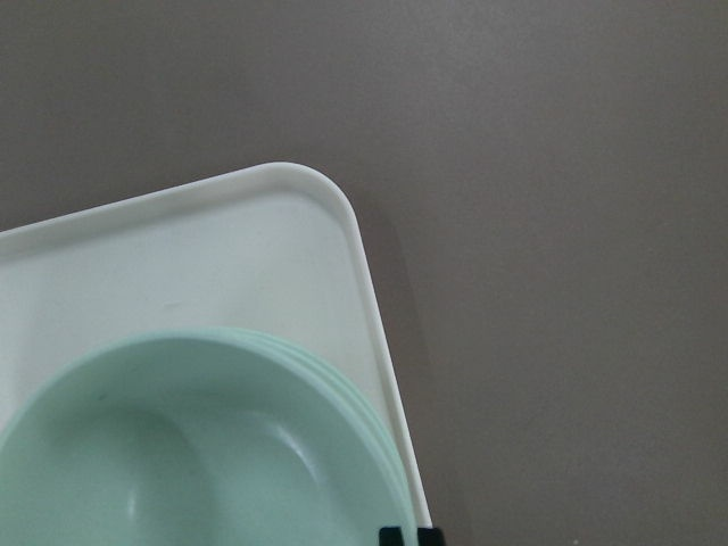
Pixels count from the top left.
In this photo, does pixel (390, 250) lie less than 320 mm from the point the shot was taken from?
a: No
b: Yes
b
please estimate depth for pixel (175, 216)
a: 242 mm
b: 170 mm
a
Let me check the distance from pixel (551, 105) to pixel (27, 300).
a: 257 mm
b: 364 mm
a
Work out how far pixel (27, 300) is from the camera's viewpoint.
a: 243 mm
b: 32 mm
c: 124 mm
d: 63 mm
a
